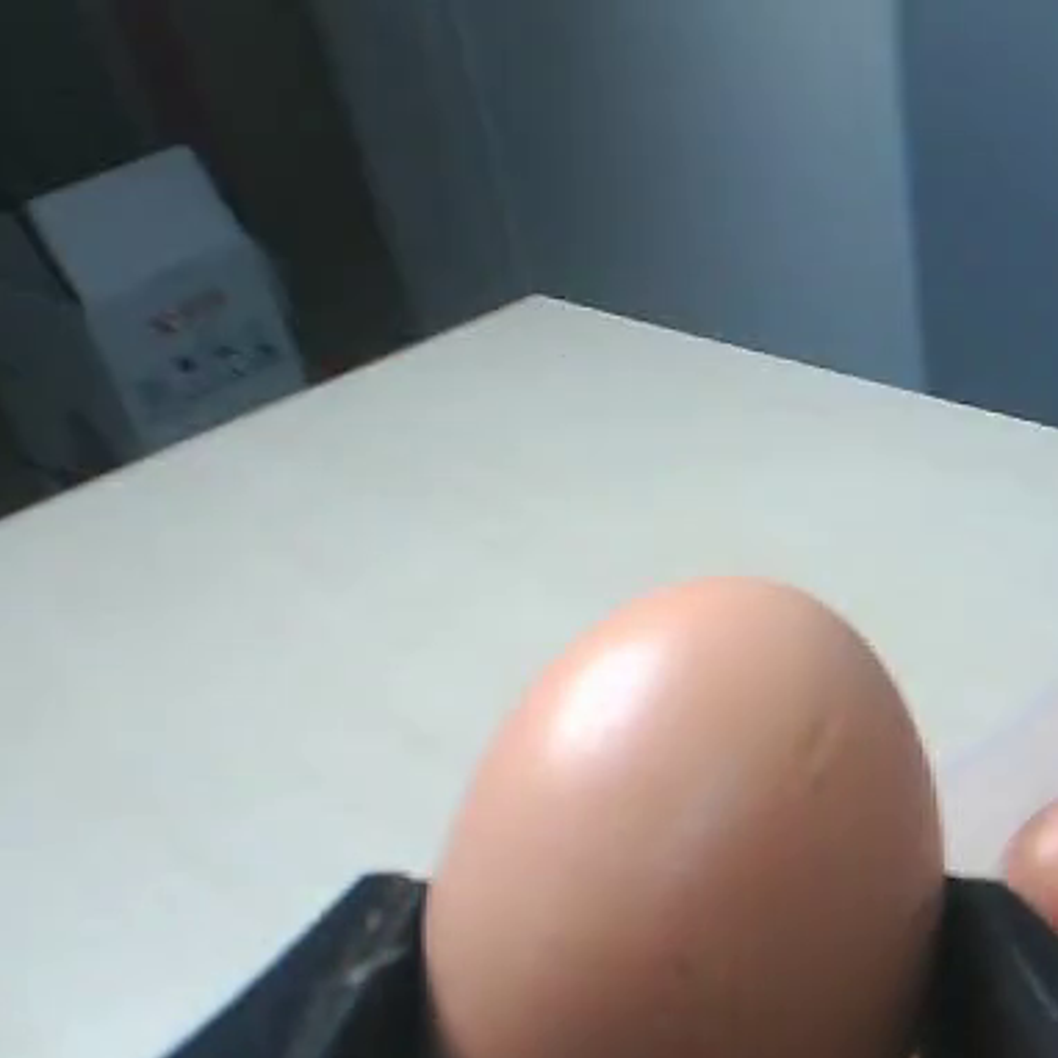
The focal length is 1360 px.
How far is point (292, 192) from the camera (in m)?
1.746
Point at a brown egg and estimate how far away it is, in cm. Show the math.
Pixel: (688, 893)
Opposite edges: (434, 884), (925, 982)
Size in the image = sqrt((925 - 434)^2 + (982 - 884)^2) = 501 px
True size ≈ 3.9 cm
Depth = focal length * true size / size in the image = 1360 * 3.9 / 501 = 10.6 cm
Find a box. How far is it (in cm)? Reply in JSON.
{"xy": [117, 303], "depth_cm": 145.0}
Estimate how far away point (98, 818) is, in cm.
49.2
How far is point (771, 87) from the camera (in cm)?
120.6
